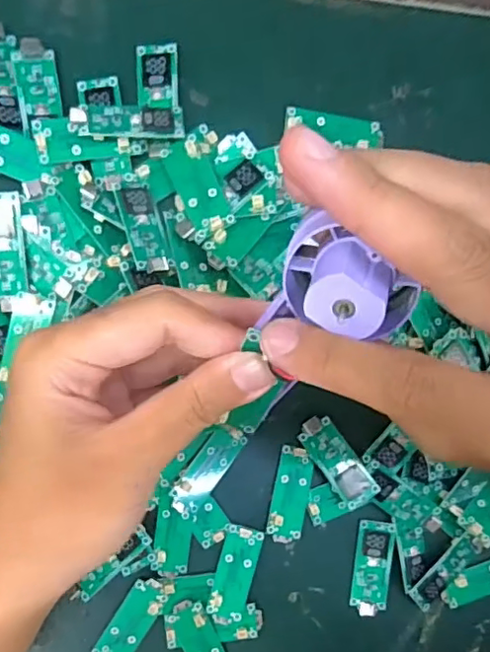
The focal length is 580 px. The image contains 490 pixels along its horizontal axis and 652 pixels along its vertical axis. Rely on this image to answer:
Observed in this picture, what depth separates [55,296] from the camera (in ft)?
0.90

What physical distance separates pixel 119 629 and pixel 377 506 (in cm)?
15.1

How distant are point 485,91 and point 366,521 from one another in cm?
23.6

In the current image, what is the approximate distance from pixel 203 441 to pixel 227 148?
0.470ft

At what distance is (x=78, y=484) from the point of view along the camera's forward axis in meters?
0.17

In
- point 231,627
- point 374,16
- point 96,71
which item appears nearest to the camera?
point 231,627

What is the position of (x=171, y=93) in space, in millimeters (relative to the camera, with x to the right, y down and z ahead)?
(-36, -105, 308)

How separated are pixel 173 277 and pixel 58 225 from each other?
6.0cm

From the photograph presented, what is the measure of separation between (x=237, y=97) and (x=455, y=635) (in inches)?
12.35

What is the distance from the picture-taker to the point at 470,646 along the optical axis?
0.30m

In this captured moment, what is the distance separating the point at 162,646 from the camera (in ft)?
0.89

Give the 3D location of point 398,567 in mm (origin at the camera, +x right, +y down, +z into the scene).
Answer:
(84, 134, 295)

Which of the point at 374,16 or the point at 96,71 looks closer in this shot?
the point at 96,71

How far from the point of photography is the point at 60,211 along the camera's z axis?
290mm

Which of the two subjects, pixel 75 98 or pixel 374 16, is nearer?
pixel 75 98

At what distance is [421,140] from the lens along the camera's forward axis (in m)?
0.33

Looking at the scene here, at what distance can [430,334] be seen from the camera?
0.558 feet

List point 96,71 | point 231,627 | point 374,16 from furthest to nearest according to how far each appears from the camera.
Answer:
point 374,16 > point 96,71 > point 231,627

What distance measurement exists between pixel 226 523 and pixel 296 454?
0.05 m

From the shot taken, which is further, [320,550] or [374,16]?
[374,16]

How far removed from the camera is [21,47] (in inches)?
11.74

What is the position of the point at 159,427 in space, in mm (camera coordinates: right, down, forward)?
(-27, 34, 178)

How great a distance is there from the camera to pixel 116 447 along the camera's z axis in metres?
0.17
